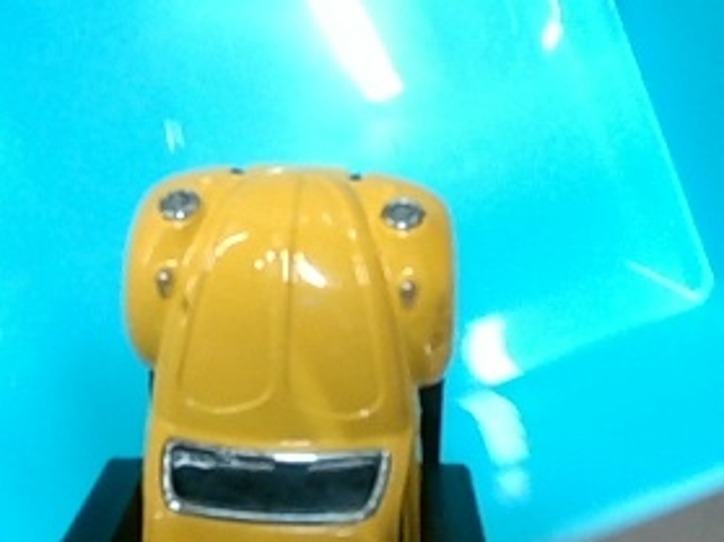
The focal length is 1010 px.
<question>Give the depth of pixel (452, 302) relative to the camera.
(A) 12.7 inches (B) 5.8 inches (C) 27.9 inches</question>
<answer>B</answer>
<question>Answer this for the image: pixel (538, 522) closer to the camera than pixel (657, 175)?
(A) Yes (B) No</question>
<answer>A</answer>
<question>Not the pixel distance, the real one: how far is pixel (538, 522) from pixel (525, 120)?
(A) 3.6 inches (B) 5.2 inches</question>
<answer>B</answer>
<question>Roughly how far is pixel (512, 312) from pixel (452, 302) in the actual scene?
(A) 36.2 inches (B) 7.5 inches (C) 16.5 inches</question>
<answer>B</answer>
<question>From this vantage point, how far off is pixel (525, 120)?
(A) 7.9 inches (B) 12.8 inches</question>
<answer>B</answer>
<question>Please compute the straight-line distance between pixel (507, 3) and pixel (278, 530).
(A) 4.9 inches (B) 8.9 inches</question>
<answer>B</answer>
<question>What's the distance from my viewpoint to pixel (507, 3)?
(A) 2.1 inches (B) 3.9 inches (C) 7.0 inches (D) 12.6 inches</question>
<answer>D</answer>
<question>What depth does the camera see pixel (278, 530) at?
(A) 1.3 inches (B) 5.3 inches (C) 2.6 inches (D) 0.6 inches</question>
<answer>B</answer>
